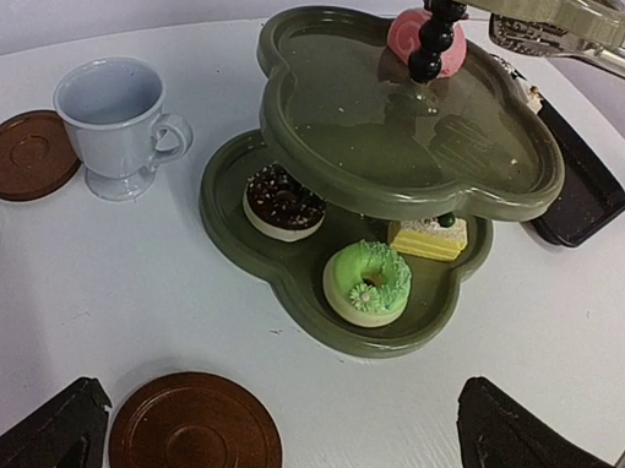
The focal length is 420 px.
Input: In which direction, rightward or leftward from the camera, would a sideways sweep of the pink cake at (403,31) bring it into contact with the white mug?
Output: leftward
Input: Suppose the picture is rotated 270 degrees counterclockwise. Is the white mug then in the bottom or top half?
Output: top
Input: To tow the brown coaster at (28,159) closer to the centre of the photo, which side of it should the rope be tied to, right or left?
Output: right
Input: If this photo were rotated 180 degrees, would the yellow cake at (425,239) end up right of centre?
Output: no
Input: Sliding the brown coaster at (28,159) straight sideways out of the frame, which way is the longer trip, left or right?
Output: right
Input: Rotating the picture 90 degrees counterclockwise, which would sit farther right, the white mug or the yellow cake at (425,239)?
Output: the yellow cake
